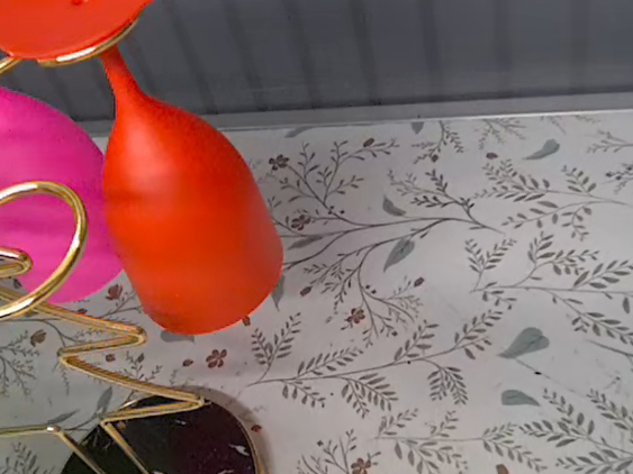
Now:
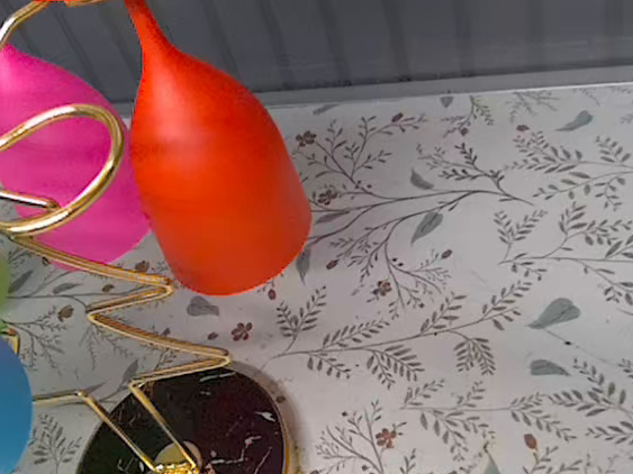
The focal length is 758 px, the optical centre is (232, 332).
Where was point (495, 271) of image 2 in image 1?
[466, 299]
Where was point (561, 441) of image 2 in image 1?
[532, 472]
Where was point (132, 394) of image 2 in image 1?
[103, 427]
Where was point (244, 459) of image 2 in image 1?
out of view
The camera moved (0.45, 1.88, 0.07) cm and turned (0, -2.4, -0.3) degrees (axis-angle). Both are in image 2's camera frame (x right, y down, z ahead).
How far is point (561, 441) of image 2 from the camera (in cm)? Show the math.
Same point in image 1: (532, 472)
Lens distortion: small, but non-square pixels can throw off triangulation
Estimated depth ≈ 43.6 cm
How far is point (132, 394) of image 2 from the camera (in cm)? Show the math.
Same point in image 1: (103, 427)
Lens distortion: small, but non-square pixels can throw off triangulation
Estimated depth ≈ 54.3 cm
